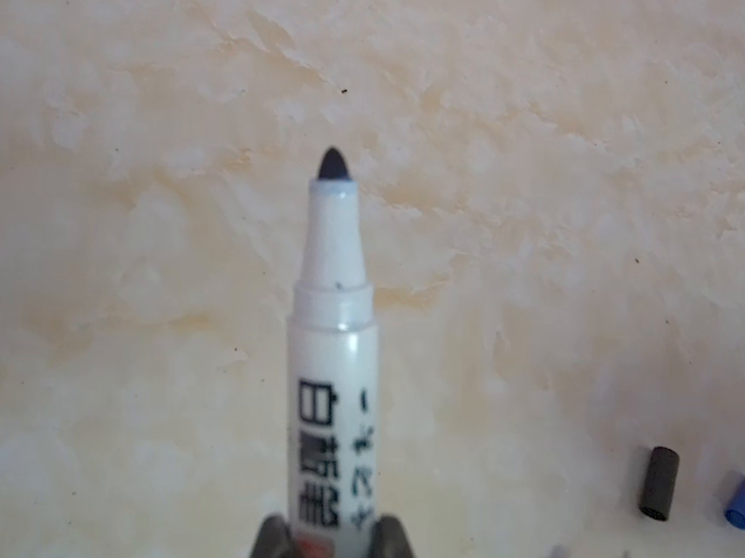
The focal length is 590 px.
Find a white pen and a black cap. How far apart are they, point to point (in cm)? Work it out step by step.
White pen: at (334, 328), depth ≈ 8.1 cm
Black cap: at (666, 462), depth ≈ 32.1 cm
Offset across the image ≈ 21.6 cm
Depth offset = 32.1 - 8.1 = 24.0 cm
Total distance = √(offset across the image² + depth offset²) = √(21.6² + 24.0²) = 32.3 cm
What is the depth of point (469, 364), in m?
0.298
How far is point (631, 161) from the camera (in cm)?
40.0
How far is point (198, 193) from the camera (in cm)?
26.4
